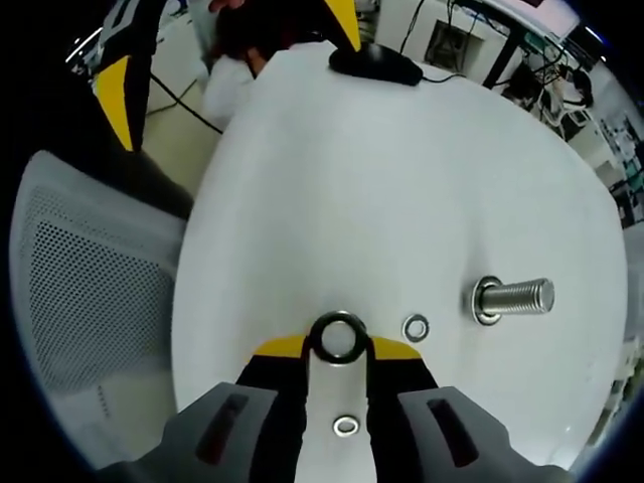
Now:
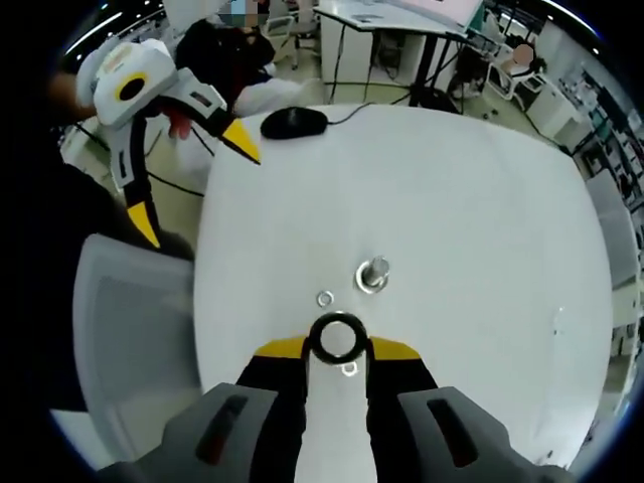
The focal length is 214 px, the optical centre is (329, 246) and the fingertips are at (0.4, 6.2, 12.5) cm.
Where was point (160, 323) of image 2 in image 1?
[124, 305]
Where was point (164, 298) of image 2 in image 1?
[133, 268]
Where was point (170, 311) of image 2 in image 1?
[142, 289]
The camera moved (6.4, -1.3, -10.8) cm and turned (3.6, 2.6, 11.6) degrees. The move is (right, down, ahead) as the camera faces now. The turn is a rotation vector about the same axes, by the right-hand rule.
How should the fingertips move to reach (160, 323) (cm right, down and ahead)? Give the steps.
In image 1: (124, 305)
Lens distortion: too large to triangulate
Estimated depth: about 21.0 cm
Right of the camera: about -23.0 cm
Down from the camera: about 10.5 cm
From the fingertips = (right, down, depth) - fingertips = (-23.0, 10.5, 21.0) - (0.4, 6.2, 12.5) = (-23.4, 4.3, 8.5) cm
Between the fingers? no
